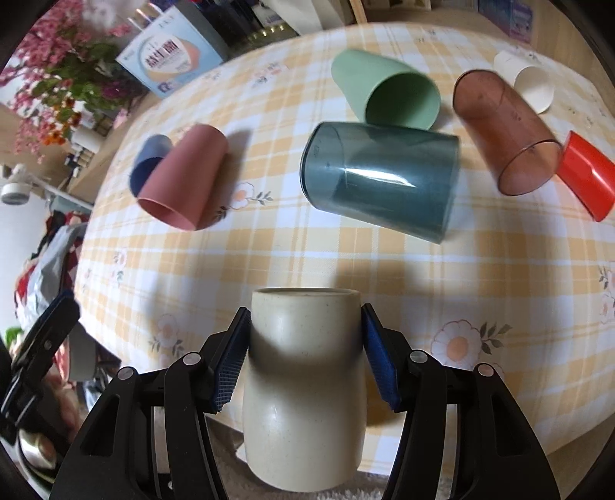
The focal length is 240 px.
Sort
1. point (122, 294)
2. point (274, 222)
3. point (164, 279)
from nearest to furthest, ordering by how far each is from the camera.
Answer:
point (274, 222) < point (164, 279) < point (122, 294)

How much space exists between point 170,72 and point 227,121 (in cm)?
45.5

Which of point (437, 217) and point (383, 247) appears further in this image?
point (383, 247)

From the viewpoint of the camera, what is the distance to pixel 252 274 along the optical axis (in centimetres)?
19.6

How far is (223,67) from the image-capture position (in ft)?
1.201

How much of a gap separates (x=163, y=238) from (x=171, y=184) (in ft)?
0.329

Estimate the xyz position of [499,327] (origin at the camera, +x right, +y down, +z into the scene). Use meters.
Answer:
(0.135, 0.050, 0.117)

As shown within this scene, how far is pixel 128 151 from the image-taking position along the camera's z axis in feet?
1.401

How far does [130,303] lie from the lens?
25.7 centimetres

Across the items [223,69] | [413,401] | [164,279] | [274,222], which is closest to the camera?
[413,401]

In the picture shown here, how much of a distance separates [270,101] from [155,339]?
0.322m

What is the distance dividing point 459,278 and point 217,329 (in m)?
0.199

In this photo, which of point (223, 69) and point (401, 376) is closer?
point (401, 376)

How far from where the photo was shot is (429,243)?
152mm

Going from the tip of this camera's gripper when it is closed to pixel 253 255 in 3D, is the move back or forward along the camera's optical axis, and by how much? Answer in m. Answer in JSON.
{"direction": "forward", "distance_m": 0.071}

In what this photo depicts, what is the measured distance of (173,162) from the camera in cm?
19.2

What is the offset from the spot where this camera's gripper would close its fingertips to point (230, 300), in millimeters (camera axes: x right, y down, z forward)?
(-65, 2, 68)

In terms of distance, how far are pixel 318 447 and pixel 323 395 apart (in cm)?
2.6

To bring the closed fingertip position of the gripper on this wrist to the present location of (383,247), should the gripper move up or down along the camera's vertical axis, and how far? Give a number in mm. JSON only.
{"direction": "up", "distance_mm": 42}

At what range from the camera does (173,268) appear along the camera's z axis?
23.5cm

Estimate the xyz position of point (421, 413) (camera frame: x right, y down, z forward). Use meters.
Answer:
(0.033, 0.044, 0.049)

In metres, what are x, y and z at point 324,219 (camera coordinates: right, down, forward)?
(0.016, -0.028, 0.186)

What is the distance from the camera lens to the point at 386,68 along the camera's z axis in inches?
4.85

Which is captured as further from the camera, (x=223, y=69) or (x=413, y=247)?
(x=223, y=69)

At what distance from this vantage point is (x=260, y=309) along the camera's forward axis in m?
0.102

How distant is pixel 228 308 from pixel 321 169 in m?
0.138

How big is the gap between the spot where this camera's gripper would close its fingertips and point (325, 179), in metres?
0.082
